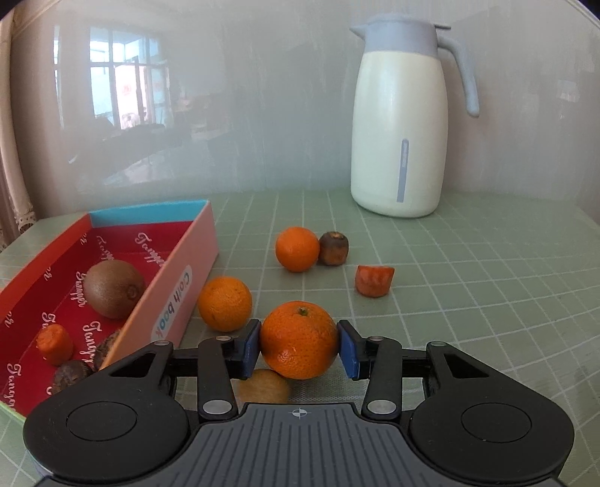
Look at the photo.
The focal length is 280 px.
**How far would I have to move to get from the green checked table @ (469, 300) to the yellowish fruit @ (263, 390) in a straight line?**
approximately 18.3 cm

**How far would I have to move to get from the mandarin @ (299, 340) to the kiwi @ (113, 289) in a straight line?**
approximately 15.2 cm

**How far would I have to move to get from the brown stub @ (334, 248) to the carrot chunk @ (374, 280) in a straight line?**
approximately 5.3 cm

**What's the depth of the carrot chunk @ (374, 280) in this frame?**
approximately 20.7 cm

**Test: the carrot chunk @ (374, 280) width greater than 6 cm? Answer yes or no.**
no

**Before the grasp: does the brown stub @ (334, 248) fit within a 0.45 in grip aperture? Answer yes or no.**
no

